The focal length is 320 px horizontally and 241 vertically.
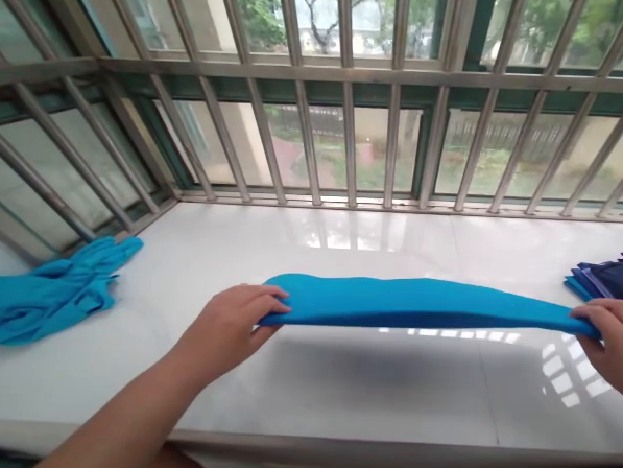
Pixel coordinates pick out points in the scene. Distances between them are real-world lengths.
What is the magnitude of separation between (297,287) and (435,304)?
20.7cm

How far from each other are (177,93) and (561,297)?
122.5 cm

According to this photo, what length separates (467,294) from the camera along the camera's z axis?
0.438 m

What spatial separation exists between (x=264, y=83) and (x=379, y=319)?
67.6 centimetres

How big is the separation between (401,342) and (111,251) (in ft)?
2.087

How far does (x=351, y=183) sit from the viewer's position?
874mm

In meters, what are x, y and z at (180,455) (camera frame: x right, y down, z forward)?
(-0.196, 0.463, 0.557)

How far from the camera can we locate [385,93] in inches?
27.46

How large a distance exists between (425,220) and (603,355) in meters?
0.677

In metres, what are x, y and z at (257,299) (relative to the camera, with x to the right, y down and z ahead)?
(-0.057, 0.104, 0.405)

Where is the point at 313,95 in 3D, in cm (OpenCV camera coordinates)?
(1.6, -40.0, 73.9)

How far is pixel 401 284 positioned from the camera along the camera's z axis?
19.52 inches

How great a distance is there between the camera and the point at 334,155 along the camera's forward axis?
18.616ft

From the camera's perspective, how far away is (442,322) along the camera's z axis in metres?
0.400

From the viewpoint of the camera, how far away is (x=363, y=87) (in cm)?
71.1

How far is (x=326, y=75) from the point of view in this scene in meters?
0.655

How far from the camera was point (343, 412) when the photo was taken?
44.8 cm
